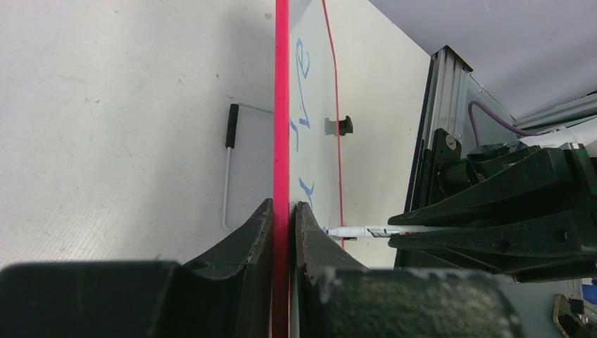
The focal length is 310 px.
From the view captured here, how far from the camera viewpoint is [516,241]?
0.180m

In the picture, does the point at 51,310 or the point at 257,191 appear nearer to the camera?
the point at 51,310

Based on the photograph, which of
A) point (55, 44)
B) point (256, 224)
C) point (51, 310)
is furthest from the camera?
point (55, 44)

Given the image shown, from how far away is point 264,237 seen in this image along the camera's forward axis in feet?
0.316

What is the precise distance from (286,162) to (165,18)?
31.6cm

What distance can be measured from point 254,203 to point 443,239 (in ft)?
0.688

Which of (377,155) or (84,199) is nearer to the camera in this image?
(84,199)

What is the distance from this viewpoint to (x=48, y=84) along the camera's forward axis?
277mm

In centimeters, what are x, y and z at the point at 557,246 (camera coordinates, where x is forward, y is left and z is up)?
(16.1, -13.9, -4.0)

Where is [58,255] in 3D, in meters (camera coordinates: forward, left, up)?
(0.257, 0.203, -0.071)

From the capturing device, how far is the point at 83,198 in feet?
0.896

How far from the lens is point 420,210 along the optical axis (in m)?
0.230

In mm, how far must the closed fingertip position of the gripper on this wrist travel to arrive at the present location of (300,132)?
39

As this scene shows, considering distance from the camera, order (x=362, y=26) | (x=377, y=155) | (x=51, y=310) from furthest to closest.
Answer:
(x=362, y=26)
(x=377, y=155)
(x=51, y=310)

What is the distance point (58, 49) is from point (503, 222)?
40.6cm

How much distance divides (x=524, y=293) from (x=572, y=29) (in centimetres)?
50.8

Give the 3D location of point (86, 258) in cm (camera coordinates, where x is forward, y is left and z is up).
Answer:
(26.6, 18.6, -7.5)

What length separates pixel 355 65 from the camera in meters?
0.489

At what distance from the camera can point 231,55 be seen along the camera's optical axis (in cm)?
38.1

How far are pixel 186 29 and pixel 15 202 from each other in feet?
0.802

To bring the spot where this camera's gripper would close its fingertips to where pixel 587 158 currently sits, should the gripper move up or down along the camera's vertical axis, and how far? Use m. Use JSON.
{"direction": "up", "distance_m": 0.025}

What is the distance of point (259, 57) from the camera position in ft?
1.317

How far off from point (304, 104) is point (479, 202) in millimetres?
136

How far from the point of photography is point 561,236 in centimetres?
16.1

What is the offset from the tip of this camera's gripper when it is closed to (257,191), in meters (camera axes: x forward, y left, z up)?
(0.212, 0.042, -0.006)

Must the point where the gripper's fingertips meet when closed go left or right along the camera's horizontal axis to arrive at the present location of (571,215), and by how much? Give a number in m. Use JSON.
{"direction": "right", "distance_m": 0.149}

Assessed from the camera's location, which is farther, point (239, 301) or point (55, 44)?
point (55, 44)
